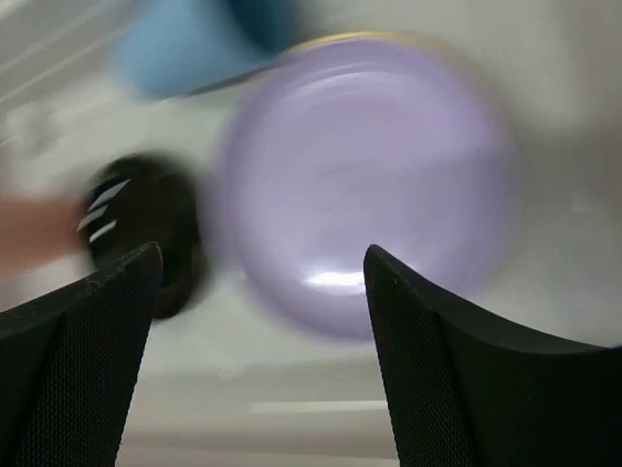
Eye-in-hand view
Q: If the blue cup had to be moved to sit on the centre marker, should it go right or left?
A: Right
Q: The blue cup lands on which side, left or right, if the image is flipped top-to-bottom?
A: Left
